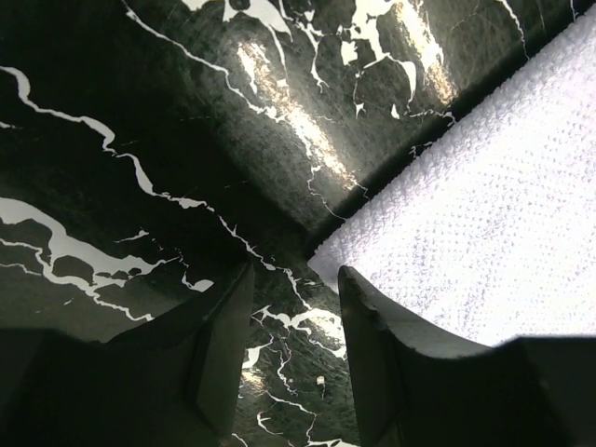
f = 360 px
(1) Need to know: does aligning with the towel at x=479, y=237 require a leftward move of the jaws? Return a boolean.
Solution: False
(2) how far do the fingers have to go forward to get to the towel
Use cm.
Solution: 3.1 cm.
